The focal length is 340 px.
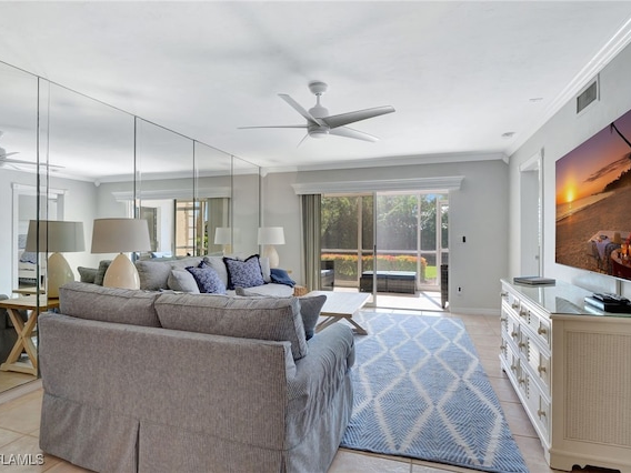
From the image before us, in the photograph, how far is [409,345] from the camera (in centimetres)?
382

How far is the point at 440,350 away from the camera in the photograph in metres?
3.67

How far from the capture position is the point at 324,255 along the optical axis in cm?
704

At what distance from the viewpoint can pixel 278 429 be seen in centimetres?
148

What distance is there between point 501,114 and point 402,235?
13.1 feet

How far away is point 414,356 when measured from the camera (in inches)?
137

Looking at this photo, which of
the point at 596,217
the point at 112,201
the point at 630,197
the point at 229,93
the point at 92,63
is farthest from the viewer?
the point at 112,201

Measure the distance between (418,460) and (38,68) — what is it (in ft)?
12.6

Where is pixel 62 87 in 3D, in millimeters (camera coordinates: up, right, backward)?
(1302, -2200, -3056)

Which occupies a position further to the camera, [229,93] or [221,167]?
[221,167]

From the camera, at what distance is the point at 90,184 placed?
364 centimetres

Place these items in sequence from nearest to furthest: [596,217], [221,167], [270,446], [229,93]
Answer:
[270,446] → [596,217] → [229,93] → [221,167]

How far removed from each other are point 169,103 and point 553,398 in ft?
12.6

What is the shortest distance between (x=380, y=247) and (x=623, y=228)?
5.67 metres

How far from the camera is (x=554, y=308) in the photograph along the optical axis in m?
1.94

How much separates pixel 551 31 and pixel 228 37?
2.06 metres

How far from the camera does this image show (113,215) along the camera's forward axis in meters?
3.90

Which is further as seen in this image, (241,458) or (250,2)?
(250,2)

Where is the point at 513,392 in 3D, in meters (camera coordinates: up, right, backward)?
(-1.25, 1.58, -2.71)

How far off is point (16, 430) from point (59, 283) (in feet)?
4.13

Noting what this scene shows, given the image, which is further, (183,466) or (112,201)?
(112,201)

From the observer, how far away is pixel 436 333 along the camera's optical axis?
14.0 feet

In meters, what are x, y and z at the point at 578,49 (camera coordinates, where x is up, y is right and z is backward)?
(1.29, 1.82, -2.34)
